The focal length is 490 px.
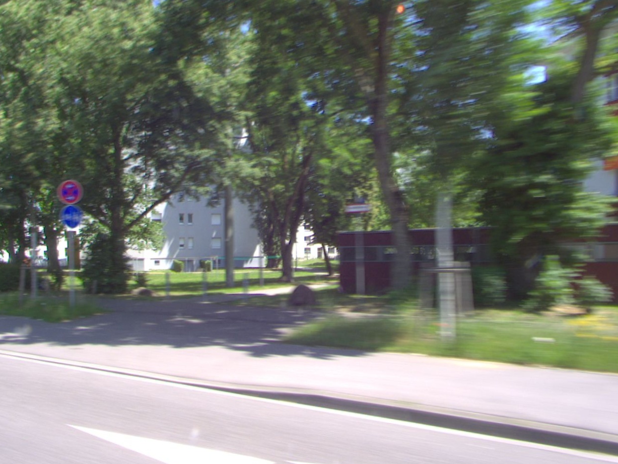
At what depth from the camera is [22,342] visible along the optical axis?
875 cm

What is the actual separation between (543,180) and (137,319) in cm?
989

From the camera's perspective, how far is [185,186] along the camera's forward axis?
1919cm

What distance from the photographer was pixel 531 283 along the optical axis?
41.5 feet

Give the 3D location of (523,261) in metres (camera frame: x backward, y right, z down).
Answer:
(-12.81, 5.39, 0.72)

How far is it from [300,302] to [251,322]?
9.51 feet

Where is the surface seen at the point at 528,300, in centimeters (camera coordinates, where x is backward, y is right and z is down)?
(-1267, 545, 165)

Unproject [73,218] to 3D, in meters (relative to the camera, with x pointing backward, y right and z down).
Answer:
(-12.42, -6.21, -0.35)

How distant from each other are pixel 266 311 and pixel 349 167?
52.4ft

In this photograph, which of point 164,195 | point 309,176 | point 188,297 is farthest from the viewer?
point 309,176

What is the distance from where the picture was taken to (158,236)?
44681mm

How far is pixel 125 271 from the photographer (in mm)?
19596

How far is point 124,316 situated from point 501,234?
32.0 feet

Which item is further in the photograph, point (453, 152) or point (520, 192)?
point (520, 192)

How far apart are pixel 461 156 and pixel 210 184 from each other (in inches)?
673

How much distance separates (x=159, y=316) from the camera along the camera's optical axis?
11853 millimetres

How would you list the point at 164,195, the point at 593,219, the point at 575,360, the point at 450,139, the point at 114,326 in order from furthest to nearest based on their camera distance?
the point at 164,195
the point at 593,219
the point at 114,326
the point at 450,139
the point at 575,360

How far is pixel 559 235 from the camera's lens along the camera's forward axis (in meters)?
12.4

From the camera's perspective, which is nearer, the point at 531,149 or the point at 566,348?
the point at 566,348

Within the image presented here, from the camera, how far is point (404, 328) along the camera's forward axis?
8086mm

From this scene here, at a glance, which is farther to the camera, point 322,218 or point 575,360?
point 322,218

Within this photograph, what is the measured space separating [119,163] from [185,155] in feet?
11.8

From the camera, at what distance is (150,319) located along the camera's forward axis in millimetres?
11397
